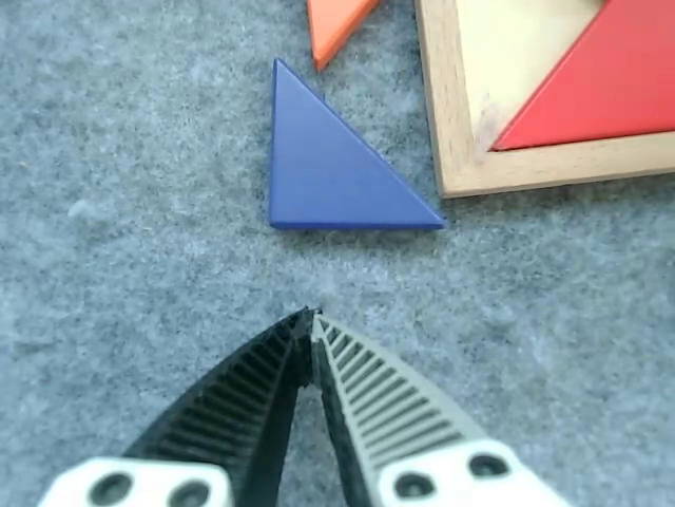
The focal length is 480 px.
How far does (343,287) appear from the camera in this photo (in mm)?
134

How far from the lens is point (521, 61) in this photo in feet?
0.44

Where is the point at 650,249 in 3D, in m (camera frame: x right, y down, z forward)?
(0.086, -0.001, 0.132)

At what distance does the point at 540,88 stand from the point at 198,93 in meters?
0.10

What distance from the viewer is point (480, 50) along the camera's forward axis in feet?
0.44

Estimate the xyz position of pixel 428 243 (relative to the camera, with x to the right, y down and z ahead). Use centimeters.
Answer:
(2.6, -0.3, 13.4)

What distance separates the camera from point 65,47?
14.3 cm

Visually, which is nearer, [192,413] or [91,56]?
[192,413]

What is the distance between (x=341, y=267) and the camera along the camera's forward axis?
13.4 cm

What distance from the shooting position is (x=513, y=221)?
13.4 centimetres

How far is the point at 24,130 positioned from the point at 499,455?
0.498 feet

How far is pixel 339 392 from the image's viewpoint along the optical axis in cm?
9.5

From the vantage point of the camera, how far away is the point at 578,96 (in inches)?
4.97

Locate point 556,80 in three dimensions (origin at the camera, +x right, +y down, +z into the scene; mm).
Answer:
(58, -46, 127)

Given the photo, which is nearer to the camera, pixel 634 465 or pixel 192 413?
pixel 192 413

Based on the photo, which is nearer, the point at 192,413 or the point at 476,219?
the point at 192,413

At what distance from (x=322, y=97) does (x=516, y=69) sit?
55 mm

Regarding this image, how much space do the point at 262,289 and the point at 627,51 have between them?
11.7 cm

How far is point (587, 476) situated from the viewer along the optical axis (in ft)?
0.42

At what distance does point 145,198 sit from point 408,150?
7.7cm

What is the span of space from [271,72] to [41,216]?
0.259 ft
